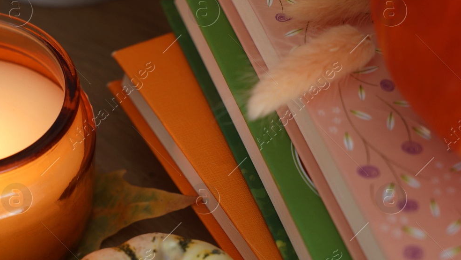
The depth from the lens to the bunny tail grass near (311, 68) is 34.2 centimeters.
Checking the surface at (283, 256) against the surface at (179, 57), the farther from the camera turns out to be the surface at (179, 57).
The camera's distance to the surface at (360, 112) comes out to 34.2 centimeters.
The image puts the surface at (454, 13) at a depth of 30.1 centimeters.
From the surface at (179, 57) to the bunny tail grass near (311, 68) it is 9.4 centimeters.
